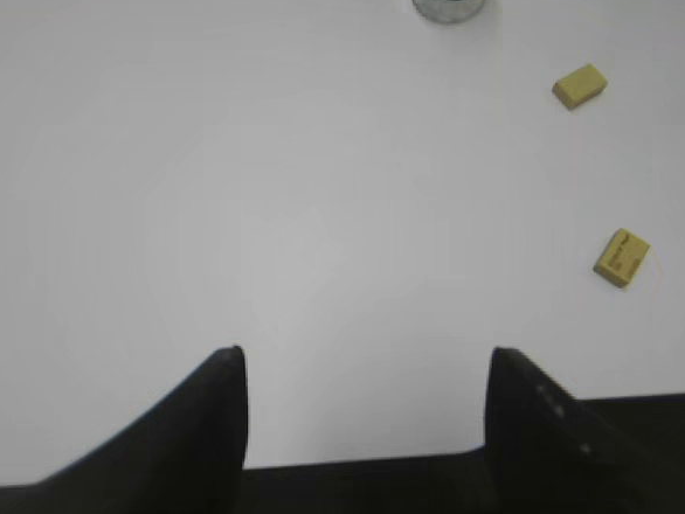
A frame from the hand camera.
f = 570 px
### In this picture, how far from the camera is point 441,419? Report lengths in millimetres.
335 mm

### How far off is point 254,318 from point 481,29? Report lengths in millimetres.
278 mm

### What is the depth value of point 36,339? Report lengths in millimetres.
351 mm

### How far back from the lens is point 254,318? Report lengths in millimetres.
356 mm

